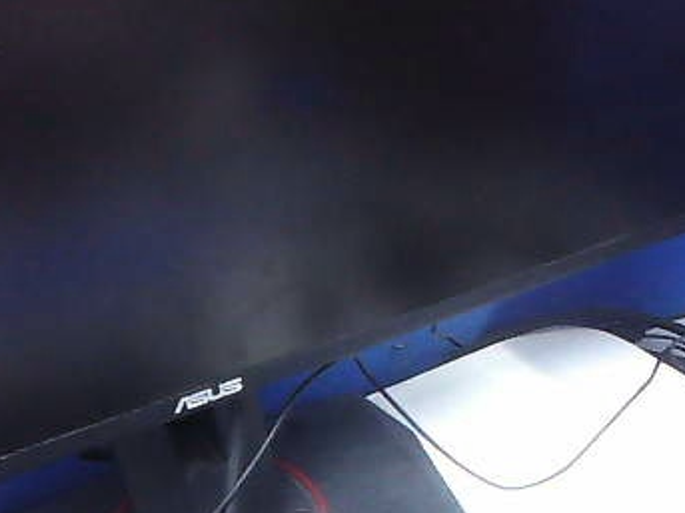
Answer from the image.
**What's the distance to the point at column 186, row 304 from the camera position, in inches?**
14.5

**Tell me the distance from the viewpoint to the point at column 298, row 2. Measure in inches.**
13.3

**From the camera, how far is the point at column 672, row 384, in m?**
0.574

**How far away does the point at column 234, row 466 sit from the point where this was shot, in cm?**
43.9

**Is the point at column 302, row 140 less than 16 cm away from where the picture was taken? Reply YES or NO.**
NO.

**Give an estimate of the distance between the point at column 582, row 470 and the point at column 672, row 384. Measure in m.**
0.104

